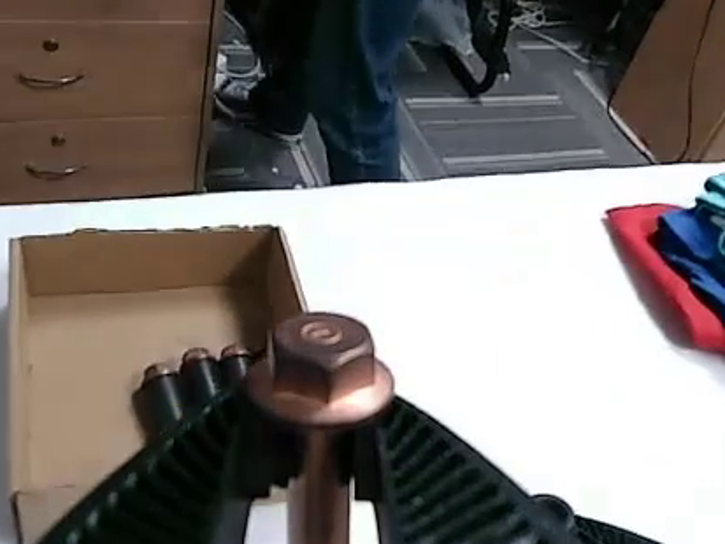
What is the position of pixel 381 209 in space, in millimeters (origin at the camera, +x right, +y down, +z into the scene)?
(15, -48, 616)

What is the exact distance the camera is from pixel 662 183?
722 millimetres

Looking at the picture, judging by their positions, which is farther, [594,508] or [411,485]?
[594,508]

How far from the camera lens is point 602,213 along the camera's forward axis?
26.49 inches

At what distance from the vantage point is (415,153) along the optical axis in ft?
6.546

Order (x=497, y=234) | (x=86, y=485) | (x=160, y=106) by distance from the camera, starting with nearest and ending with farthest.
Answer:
(x=86, y=485) → (x=497, y=234) → (x=160, y=106)

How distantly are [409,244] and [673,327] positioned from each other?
0.203 meters

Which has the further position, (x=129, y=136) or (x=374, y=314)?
(x=129, y=136)

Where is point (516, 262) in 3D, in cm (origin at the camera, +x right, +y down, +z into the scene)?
(11.8, -0.7, 60.5)

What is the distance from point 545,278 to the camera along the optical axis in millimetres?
600

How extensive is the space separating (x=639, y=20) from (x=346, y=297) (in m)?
2.290

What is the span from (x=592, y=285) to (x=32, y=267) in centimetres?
39.4

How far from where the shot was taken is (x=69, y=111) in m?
1.358

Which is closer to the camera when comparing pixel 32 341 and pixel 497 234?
pixel 32 341

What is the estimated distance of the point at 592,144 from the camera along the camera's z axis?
7.240ft

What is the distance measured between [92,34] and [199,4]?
0.179 metres

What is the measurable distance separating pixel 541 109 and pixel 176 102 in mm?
1217

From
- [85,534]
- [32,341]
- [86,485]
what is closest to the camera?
[85,534]

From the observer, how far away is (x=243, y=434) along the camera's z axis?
0.378 ft

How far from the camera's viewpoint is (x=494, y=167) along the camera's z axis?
2.024 metres

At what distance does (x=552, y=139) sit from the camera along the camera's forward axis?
7.164 feet

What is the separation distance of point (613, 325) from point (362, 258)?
18.8 centimetres

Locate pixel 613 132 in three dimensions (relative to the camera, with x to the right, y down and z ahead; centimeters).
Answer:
(71.9, -40.0, 228.2)
